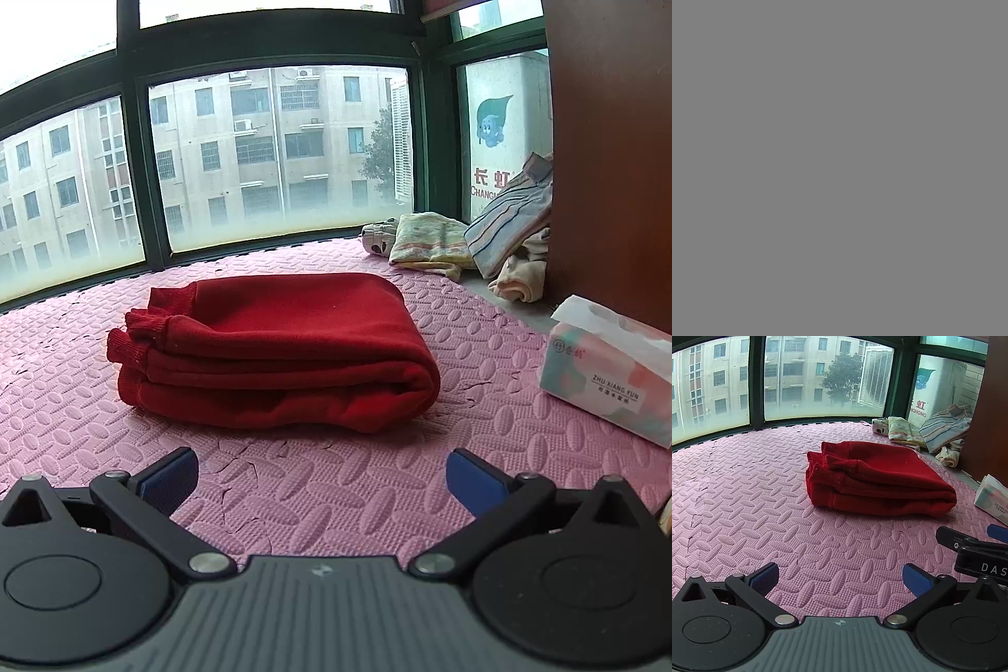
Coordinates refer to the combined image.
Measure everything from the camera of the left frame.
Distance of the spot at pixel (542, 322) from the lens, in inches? 15.3 in.
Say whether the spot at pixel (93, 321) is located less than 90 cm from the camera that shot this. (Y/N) Y.
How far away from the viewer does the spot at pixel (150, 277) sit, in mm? 680 mm.
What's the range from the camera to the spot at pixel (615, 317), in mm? 221 mm.
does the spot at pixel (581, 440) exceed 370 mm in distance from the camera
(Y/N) N.
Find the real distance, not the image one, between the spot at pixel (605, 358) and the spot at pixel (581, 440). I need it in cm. 5.7 cm.
